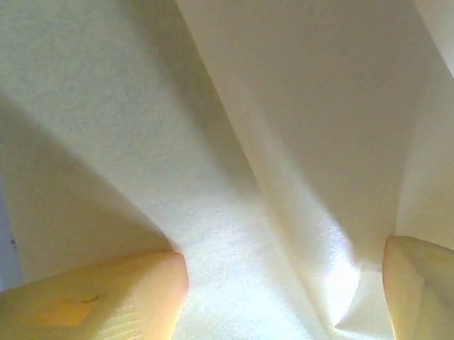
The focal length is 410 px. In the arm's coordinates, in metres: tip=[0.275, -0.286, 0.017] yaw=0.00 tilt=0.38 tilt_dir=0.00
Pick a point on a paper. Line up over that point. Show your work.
Paper: pixel (367, 148)
Where the gripper would land: (270, 246)
Error right in the picture ≈ 0.021 m
Error up in the picture ≈ 0.025 m
Picture right, in the arm's axes = (cos(yaw), sin(yaw)) = (cos(0.00), sin(0.00)) = (1.000, 0.000)
Picture up, in the arm's axes = (-sin(yaw), cos(yaw)) = (0.000, 1.000)
Move = error right · picture right + error up · picture up = 0.021 · (1.000, 0.000) + 0.025 · (0.000, 1.000) = (0.021, 0.025) m
Goal = tip + move = (0.275, -0.286) + (0.021, 0.025) = (0.296, -0.261) m
Distance to move = √(0.021² + 0.025²) = 0.033 m
Lined up before the move (within 0.02 m)? 0.033 ≥ 0.02, so no
